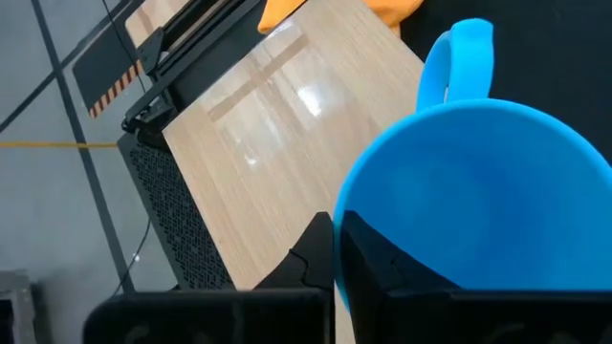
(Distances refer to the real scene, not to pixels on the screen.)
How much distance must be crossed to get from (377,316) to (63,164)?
7.617 ft

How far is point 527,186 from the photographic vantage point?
0.374 ft

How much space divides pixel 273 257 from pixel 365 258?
0.16 m

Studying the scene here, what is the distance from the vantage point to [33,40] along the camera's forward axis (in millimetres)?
2134

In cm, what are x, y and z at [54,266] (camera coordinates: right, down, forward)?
(-142.3, 51.2, 171.8)

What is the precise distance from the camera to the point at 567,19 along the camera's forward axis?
0.30 meters

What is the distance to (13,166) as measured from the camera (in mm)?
2014

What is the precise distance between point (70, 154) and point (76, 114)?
249mm

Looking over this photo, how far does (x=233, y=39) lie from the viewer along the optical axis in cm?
43.5

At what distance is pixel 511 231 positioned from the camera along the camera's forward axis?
0.12 m

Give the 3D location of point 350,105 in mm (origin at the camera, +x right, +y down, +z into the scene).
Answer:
(29, -49, 217)

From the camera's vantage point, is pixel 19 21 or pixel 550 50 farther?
pixel 19 21

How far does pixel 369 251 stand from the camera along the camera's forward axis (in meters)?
0.07

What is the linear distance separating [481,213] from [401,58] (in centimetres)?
12.3

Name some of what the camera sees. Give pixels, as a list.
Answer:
- handle (457, 57)

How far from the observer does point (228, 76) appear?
258 millimetres

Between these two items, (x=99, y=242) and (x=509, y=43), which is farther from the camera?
(x=99, y=242)

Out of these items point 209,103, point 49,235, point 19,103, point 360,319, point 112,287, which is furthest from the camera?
point 19,103
